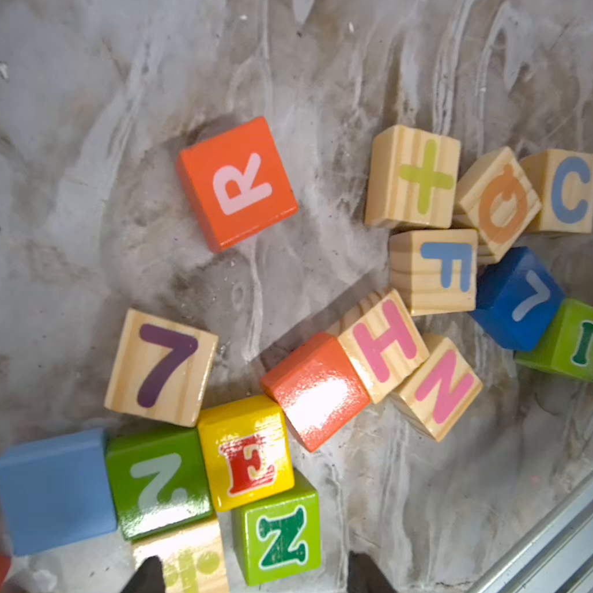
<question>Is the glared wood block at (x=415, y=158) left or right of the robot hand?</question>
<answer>Right, judging by the image.</answer>
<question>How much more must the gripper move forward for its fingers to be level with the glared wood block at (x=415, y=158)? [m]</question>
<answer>Something like 0.091 m.</answer>
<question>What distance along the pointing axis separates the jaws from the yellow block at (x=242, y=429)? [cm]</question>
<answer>It's 4.2 cm.</answer>
